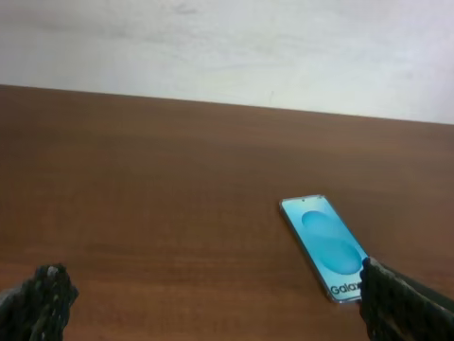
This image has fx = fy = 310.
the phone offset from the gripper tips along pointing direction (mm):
202
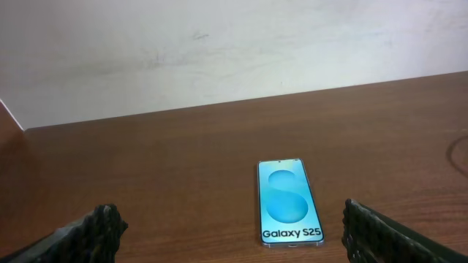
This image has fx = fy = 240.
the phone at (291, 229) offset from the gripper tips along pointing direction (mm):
123
